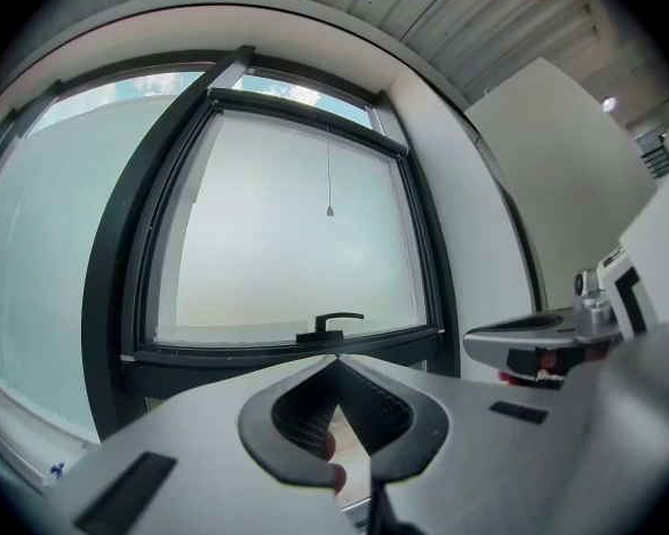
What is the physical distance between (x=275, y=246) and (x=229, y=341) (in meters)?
0.254

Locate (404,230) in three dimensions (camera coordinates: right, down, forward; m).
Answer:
(0.279, -0.151, 0.660)

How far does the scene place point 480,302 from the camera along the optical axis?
439 mm

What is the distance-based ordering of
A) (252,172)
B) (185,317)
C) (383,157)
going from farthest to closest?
(383,157), (252,172), (185,317)

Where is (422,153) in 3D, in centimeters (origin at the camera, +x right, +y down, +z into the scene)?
(40.8, -53.6, 67.8)

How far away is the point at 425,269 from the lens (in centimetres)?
56.5

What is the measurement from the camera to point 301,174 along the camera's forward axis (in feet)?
1.737

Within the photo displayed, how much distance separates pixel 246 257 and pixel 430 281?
1.865ft

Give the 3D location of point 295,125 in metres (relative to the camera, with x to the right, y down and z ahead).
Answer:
(-0.143, -0.529, 0.534)

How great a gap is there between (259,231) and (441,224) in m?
0.638

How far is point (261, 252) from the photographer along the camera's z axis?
1.360ft

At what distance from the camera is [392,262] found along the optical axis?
597 millimetres

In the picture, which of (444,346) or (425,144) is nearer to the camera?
(444,346)

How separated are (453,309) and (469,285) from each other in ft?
0.317

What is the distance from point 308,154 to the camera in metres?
0.565

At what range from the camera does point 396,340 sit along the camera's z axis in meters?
0.429

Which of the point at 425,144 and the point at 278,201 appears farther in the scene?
the point at 425,144

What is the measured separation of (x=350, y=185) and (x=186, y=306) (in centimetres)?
62.4

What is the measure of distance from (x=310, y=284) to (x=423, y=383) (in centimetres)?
39.8

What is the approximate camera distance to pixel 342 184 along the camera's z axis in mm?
594

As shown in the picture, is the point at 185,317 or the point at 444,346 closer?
the point at 185,317

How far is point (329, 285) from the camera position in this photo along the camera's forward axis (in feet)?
1.547

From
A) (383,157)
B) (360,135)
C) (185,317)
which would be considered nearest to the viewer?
(185,317)
